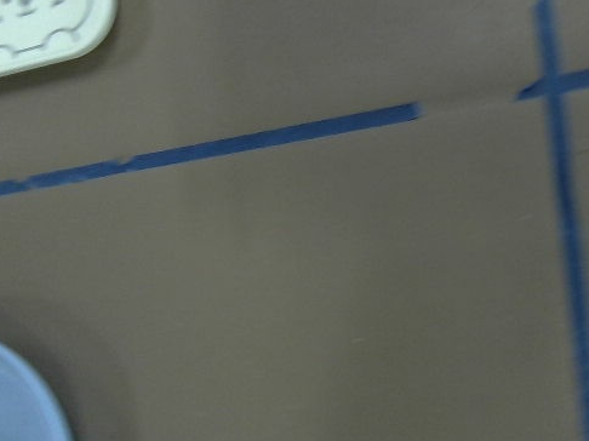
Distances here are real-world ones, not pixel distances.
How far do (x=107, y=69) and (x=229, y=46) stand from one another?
8.8 cm

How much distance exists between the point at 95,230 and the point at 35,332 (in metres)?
0.08

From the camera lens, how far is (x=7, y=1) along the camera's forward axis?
0.39 m

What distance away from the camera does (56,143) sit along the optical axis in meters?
0.39

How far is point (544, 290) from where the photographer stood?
11.36 inches

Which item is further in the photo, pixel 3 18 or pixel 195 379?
pixel 3 18

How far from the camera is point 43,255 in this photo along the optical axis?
0.39 metres

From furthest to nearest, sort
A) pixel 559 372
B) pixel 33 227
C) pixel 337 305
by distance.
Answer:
pixel 33 227 → pixel 337 305 → pixel 559 372

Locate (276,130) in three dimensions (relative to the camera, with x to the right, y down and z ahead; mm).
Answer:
(-10, -54, 336)

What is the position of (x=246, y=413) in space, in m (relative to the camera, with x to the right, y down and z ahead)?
(-0.028, 0.115, 0.339)

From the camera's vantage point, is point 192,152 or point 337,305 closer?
point 337,305

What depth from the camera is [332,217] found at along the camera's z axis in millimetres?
325

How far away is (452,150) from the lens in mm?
304

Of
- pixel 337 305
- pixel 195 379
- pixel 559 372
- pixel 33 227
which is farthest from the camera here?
pixel 33 227

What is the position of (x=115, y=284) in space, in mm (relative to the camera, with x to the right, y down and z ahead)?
(-115, 41, 371)

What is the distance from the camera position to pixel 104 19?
0.37 m

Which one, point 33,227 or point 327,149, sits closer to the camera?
point 327,149

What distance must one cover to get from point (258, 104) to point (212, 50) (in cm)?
4.7

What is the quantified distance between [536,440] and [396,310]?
98mm

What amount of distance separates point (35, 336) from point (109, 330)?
0.189 ft

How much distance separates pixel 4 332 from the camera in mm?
397

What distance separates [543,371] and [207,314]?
0.20 m

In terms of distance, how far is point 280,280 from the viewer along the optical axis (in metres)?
0.34
